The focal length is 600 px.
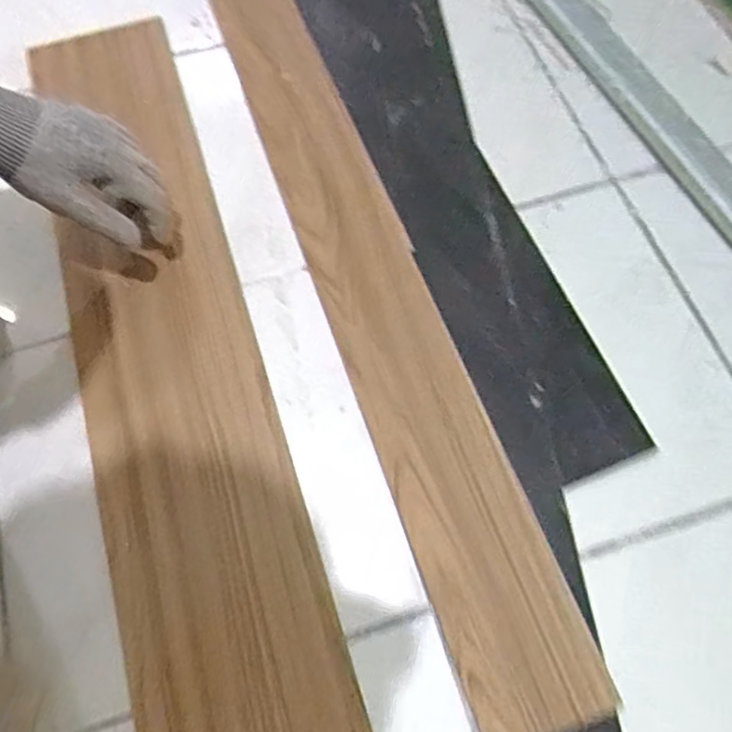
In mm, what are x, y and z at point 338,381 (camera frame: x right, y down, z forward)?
(-23, 12, 507)

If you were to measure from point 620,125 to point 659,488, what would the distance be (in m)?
0.369

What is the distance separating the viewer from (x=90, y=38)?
63.2 cm

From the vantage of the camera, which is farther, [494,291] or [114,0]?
[114,0]

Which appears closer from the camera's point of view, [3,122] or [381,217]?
[3,122]

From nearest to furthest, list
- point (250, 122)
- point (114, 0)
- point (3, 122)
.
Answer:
point (3, 122)
point (250, 122)
point (114, 0)

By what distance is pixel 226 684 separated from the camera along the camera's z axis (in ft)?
1.412

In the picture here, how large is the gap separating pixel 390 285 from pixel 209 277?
0.162 meters

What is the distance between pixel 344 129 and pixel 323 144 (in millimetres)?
29

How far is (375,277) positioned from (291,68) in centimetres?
27.6

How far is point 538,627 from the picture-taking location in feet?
1.430

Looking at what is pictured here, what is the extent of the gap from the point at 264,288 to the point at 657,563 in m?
0.387

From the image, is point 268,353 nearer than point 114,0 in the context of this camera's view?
Yes

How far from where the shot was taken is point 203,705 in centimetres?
42.5

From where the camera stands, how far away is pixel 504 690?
1.387 ft

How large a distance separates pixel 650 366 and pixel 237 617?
0.393 metres

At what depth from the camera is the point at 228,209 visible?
1.857ft

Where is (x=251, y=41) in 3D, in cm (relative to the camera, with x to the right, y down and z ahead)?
(-12.8, -36.3, 64.6)

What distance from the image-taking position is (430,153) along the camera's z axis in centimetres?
60.9

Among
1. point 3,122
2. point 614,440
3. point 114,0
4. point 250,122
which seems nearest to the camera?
point 3,122

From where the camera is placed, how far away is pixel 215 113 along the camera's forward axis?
616 mm

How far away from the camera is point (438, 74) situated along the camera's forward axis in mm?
652

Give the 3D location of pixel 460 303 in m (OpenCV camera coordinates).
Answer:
(0.082, -0.055, 0.524)
